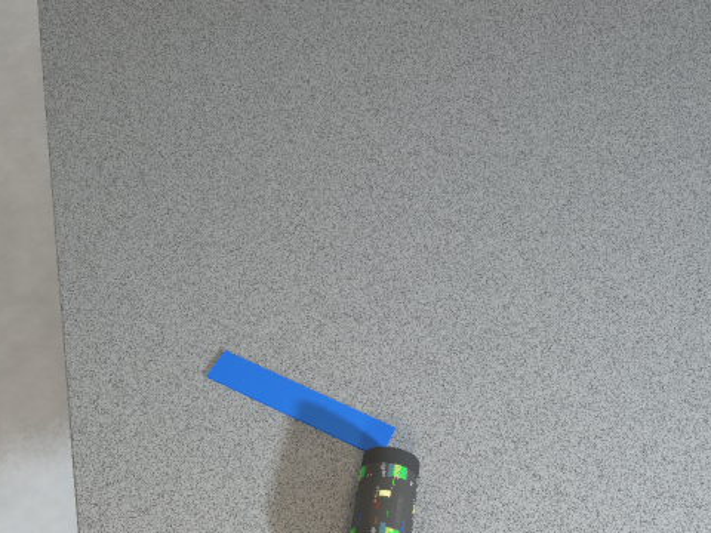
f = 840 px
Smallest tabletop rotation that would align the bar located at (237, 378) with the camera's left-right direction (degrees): 27 deg
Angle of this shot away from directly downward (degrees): 40 deg
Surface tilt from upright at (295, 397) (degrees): 90 deg
